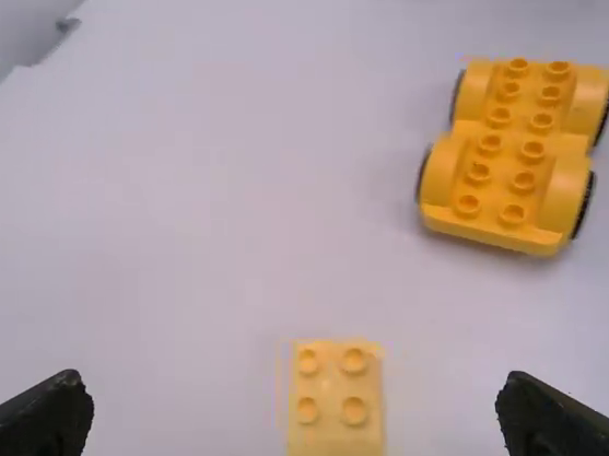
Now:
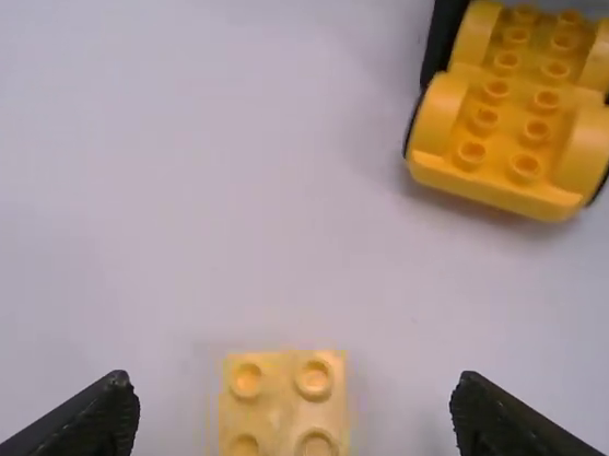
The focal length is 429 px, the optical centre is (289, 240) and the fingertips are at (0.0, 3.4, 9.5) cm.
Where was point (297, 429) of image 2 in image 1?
[341, 395]
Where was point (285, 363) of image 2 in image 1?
[333, 349]
